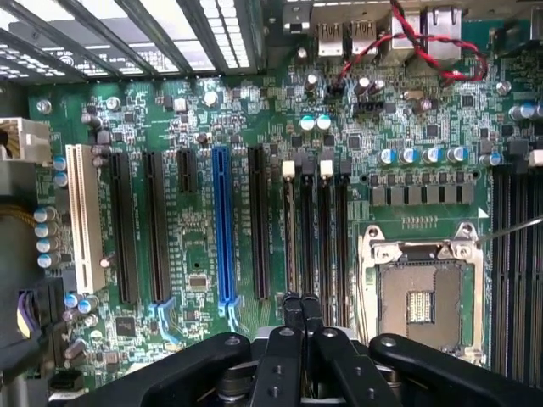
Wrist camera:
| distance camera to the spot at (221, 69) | 18 cm. |
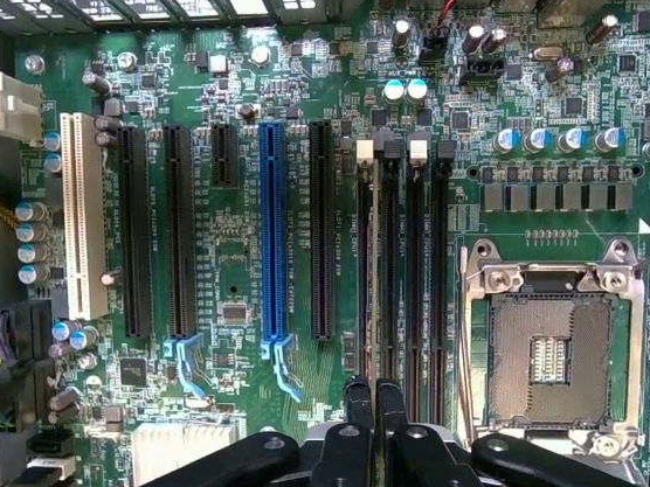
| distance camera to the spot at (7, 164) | 20 cm. |
